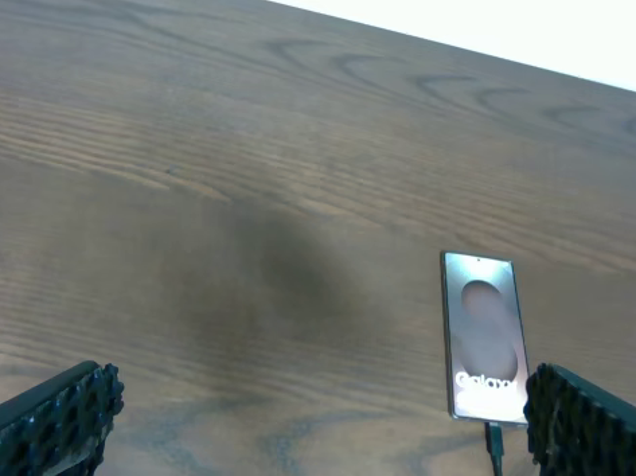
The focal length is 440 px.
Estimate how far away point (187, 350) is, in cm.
35.4
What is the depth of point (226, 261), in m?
0.400
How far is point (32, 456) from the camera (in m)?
0.074
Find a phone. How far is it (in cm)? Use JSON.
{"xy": [486, 348], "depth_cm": 40.3}
